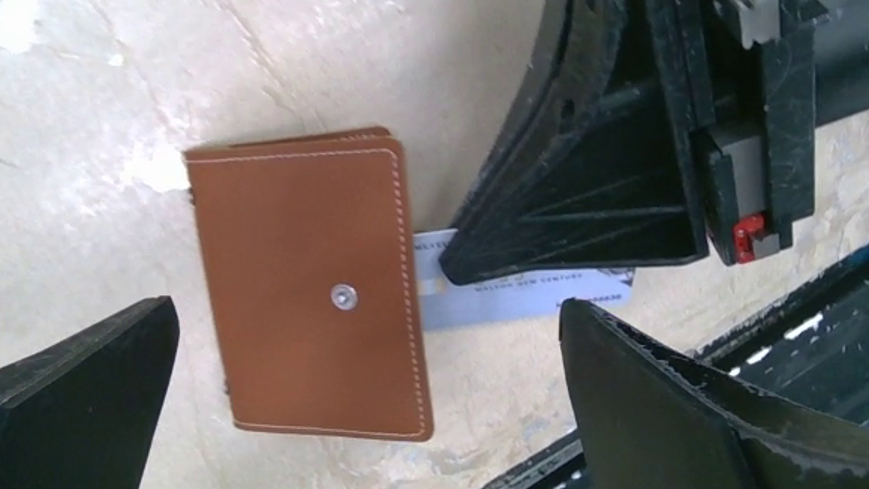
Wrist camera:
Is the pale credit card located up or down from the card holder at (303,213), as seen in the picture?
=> down
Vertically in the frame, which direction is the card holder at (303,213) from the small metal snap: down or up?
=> up
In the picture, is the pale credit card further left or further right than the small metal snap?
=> right
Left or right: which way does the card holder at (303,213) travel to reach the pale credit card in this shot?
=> right
